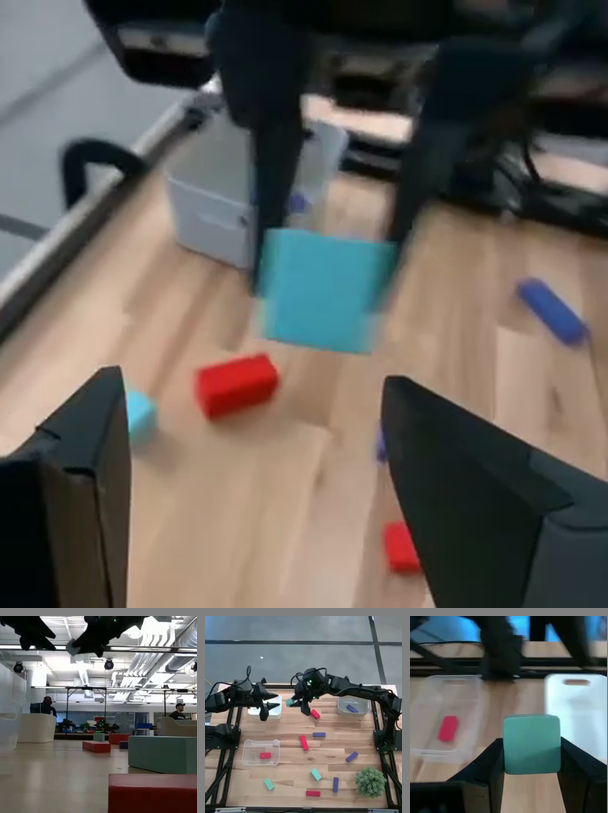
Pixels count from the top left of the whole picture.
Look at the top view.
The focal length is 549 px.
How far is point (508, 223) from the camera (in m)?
0.652
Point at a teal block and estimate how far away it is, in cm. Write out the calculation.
Location: (321, 291)
Edge pixels: (316, 349), (332, 237)
Span in pixels = sqrt((332 - 316)^2 + (349 - 237)^2) = 113 px
Actual span ≈ 2.9 cm
Depth = focal length * actual span / span in pixels = 549 * 2.9 / 113 = 14.1 cm
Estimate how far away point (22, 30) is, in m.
2.935
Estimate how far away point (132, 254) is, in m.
0.547
